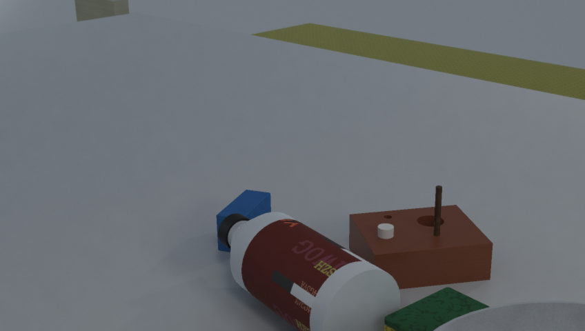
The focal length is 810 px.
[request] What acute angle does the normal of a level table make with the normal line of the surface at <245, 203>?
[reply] 0°
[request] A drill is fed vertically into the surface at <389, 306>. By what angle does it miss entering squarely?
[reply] 90°
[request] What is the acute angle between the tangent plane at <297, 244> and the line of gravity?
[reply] 73°
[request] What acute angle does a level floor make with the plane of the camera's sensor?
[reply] 70°
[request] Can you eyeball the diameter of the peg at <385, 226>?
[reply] 13 millimetres
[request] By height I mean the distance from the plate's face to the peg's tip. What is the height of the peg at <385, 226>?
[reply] 8 millimetres
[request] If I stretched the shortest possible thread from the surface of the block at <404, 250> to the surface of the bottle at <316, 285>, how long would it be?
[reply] 33 millimetres
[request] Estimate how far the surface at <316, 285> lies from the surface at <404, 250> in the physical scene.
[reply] 125 millimetres
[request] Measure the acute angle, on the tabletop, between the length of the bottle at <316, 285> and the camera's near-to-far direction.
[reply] 34°
